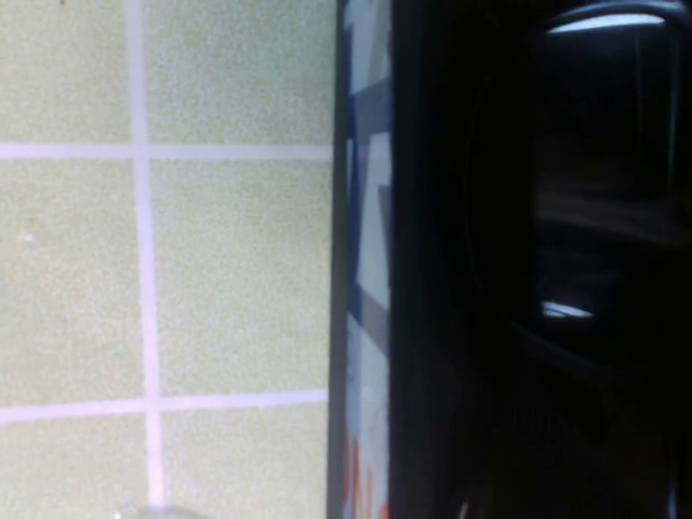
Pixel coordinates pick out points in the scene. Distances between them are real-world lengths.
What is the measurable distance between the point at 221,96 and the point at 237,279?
0.112 feet

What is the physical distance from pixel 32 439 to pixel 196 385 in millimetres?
32

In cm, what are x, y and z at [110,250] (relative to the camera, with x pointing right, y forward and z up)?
(-4.3, 12.2, 0.4)

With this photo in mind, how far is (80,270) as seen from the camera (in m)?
0.122

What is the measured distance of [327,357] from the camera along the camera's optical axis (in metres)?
0.131

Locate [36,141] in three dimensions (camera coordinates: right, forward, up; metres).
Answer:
(-0.054, 0.117, 0.023)

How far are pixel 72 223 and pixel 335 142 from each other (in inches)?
1.99

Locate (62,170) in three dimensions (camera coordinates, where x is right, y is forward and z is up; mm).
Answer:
(-50, 118, 18)

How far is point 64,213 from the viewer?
11.9 cm

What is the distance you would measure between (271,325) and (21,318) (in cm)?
4.6

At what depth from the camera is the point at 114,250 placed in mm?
122

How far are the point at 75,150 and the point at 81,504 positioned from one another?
6.8cm

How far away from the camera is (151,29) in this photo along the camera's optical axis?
11.7 cm

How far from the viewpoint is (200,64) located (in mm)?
119

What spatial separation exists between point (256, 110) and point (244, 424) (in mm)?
61

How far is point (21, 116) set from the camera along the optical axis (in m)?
0.116

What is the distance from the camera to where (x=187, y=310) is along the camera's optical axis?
0.126 m

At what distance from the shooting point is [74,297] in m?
0.122
